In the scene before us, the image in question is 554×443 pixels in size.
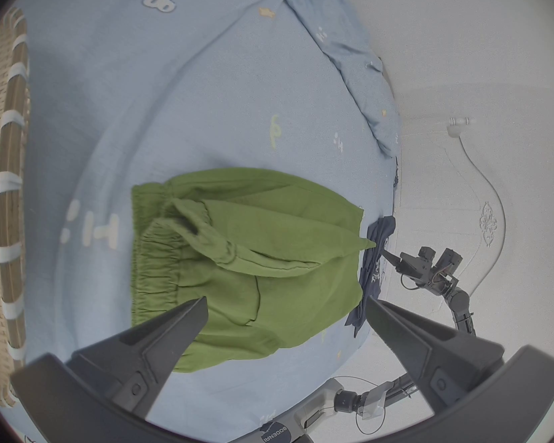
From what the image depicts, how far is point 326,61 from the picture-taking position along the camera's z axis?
0.319 m

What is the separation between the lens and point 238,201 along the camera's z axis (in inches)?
7.10

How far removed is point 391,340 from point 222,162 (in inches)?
7.87

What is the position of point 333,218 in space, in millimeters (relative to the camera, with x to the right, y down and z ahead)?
(112, -5, 335)

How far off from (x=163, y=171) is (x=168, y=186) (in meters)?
0.023

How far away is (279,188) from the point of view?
0.732 feet

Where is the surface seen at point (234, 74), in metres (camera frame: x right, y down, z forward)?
(-0.055, -0.180, 0.169)

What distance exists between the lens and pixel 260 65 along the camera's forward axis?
0.193 m

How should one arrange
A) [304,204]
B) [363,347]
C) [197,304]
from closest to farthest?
[197,304] < [304,204] < [363,347]

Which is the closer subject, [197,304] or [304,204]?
[197,304]

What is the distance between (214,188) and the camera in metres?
0.154

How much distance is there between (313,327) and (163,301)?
261 mm

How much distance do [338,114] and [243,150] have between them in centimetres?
30.7

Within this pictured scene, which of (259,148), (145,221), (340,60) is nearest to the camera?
(145,221)

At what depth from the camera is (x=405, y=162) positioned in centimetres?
89.8

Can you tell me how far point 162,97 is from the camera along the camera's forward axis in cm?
12.2

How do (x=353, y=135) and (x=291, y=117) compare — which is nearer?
(x=291, y=117)

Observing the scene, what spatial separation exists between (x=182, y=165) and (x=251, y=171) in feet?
0.232

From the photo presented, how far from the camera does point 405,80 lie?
956mm

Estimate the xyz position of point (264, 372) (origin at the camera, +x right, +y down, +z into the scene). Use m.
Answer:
(-0.025, 0.261, 0.243)

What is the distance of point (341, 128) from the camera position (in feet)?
1.226

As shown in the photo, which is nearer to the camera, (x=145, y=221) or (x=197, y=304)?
(x=197, y=304)

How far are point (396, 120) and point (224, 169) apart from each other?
0.869 meters
